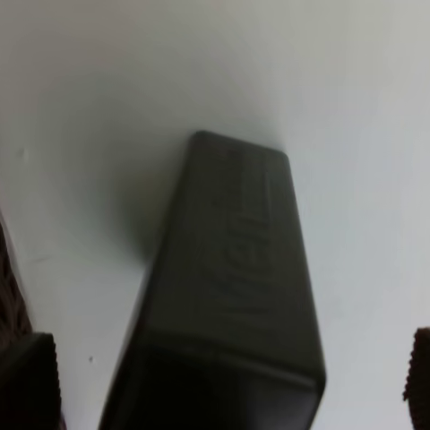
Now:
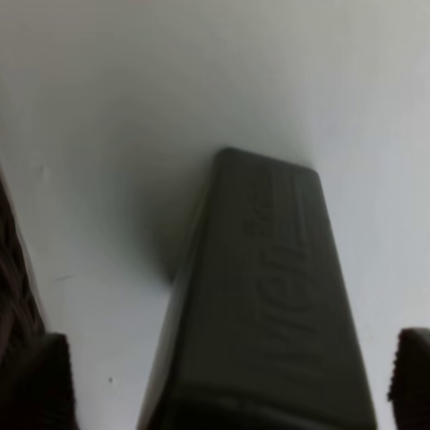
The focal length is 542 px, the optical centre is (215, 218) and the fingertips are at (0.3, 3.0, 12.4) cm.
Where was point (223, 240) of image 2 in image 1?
[192, 211]
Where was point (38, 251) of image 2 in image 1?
[19, 233]
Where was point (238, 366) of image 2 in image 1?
[200, 318]
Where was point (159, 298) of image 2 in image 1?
[134, 275]
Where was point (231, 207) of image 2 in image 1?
[201, 183]
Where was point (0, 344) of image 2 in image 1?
out of view
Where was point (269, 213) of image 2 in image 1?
[237, 190]
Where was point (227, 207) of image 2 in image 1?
[198, 183]
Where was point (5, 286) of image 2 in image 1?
out of view
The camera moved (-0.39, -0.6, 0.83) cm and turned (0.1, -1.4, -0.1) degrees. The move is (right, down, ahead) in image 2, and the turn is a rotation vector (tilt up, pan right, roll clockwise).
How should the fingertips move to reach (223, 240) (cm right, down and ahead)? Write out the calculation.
Same point in image 1: (192, 211)
Lens distortion: small
Without the rotation = (192, 211) rotated by (-0.1, 1.4, 0.1) degrees = (205, 212)
Disparity in y = 212 − 240 = -28 px
Pixels from centre = 212 − 218 = -6 px
Depth = (focal length × move down − pixels from centre × move ahead) ÷ disparity = (542 × (-0.6) − (-6) × 0.83) ÷ (-28) = (-325.2 − (-4.98)) ÷ (-28) = -320.22 ÷ (-28) = 11.4 cm
Right of the camera = (x − centre x) × depth ÷ focal length = (223 − 215) × 11.4 ÷ 542 = 0.2 cm
Down from the camera = (y − centre y) × depth ÷ focal length = (240 − 218) × 11.4 ÷ 542 = 0.5 cm
From the fingertips = (right, down, depth) − fingertips = (0.2, 0.5, 11.4) − (0.3, 3.0, 12.4) = (-0.1, -2.5, -1.0) cm
Between the fingers? no
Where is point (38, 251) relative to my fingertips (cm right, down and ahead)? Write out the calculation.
Same point in image 1: (19, 233)
Lens distortion: small
Without the rotation = (19, 233) rotated by (-0.1, 1.4, 0.1) degrees = (34, 233)
Disparity in y = 233 − 251 = -18 px
Pixels from centre = 233 − 218 = 15 px
Depth = (focal length × move down − pixels from centre × move ahead) ÷ disparity = (542 × (-0.6) − 15 × 0.83) ÷ (-18) = (-325.2 − 12.45) ÷ (-18) = -337.65 ÷ (-18) = 18.8 cm
Right of the camera = (x − centre x) × depth ÷ focal length = (38 − 215) × 18.8 ÷ 542 = -6.1 cm
Down from the camera = (y − centre y) × depth ÷ focal length = (251 − 218) × 18.8 ÷ 542 = 1.1 cm
From the fingertips = (right, down, depth) − fingertips = (-6.1, 1.1, 18.8) − (0.3, 3.0, 12.4) = (-6.4, -1.9, 6.4) cm
Between the fingers? no
